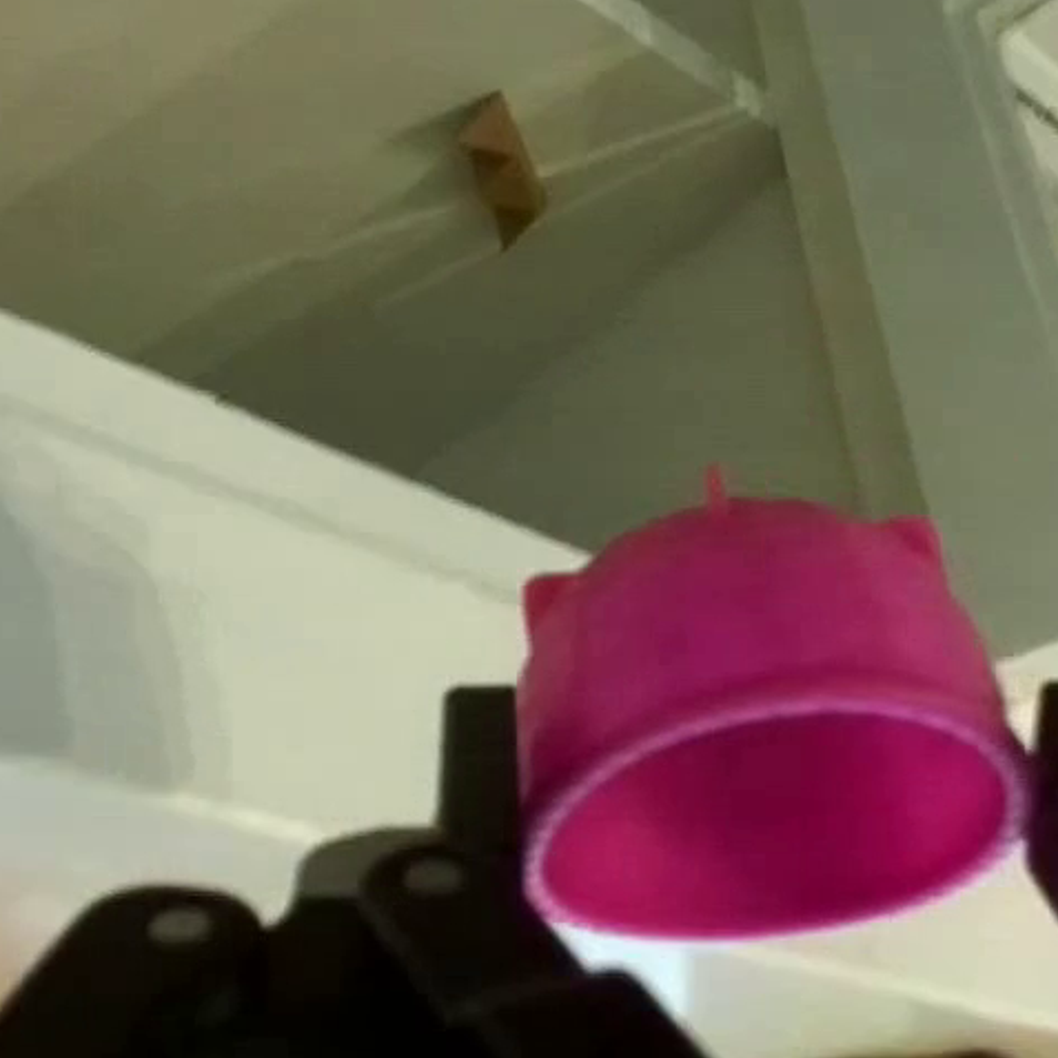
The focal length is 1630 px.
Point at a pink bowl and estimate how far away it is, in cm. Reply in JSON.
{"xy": [772, 757], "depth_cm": 19.4}
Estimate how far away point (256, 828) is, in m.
0.257
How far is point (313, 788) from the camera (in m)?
0.266
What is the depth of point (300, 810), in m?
0.262
